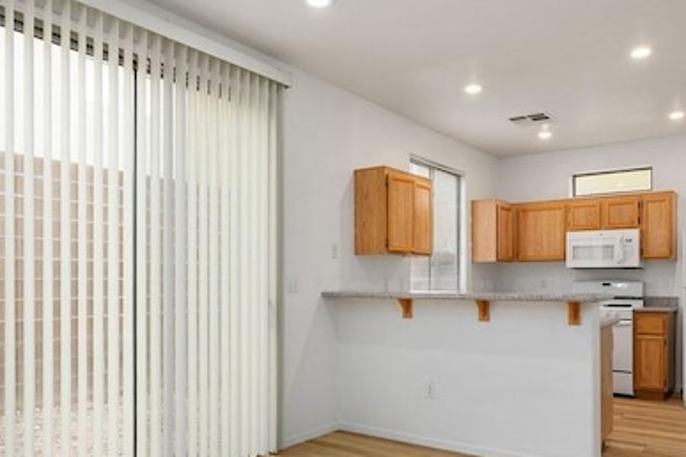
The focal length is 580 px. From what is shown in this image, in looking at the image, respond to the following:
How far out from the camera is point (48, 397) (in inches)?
107

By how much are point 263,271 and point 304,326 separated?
2.00 feet

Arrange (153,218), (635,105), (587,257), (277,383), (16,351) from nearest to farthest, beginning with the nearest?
(16,351), (153,218), (277,383), (635,105), (587,257)

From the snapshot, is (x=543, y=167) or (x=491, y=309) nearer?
(x=491, y=309)

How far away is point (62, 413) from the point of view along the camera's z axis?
9.13 ft

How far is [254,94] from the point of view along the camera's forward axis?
13.1ft

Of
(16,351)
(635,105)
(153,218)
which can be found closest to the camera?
(16,351)

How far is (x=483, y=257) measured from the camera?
6.67m

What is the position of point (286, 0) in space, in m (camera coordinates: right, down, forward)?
(-0.30, -1.25, 3.37)

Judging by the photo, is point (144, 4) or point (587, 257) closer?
point (144, 4)

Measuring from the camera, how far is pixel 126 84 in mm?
3234

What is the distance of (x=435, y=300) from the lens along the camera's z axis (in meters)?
4.02

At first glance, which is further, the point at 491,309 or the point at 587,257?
the point at 587,257

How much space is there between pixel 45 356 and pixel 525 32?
322 cm

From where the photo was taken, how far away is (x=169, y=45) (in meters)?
3.47

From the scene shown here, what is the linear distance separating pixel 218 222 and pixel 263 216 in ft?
1.21

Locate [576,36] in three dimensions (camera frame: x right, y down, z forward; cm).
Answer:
(149, -121, 370)

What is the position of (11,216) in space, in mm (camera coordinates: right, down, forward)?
(-1435, -41, 2681)

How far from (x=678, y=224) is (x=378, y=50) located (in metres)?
4.08

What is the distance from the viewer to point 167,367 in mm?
3304

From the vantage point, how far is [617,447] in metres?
3.86

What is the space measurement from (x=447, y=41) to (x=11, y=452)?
10.8 feet

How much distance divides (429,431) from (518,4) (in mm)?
2805
